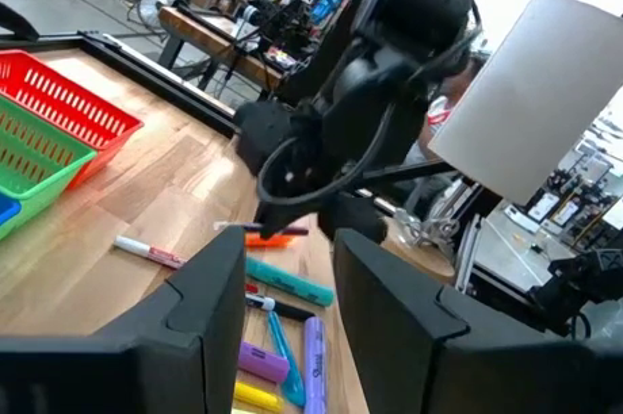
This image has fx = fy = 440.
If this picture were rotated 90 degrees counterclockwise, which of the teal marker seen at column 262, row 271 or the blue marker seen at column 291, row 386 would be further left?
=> The teal marker
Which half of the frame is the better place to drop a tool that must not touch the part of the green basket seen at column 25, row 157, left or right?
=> Right
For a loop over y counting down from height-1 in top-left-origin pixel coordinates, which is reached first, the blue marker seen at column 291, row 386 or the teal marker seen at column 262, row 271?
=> The blue marker
